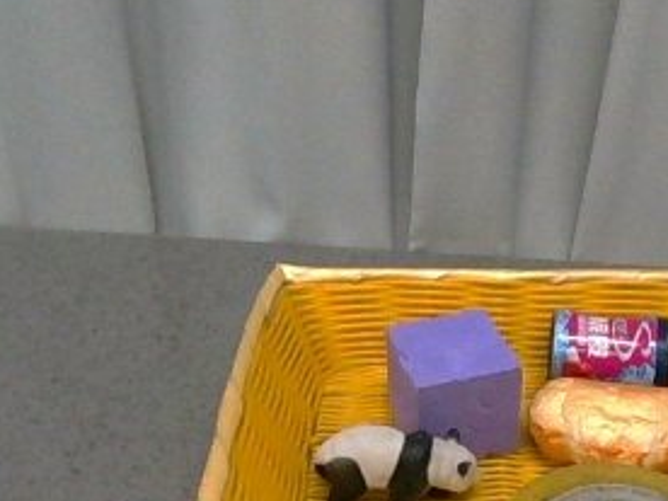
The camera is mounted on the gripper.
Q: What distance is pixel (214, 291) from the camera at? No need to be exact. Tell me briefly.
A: Depth: 695 mm.
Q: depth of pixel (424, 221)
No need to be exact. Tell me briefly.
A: It's roughly 732 mm from the lens.
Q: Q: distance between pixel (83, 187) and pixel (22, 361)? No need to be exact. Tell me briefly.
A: Just about 184 mm.
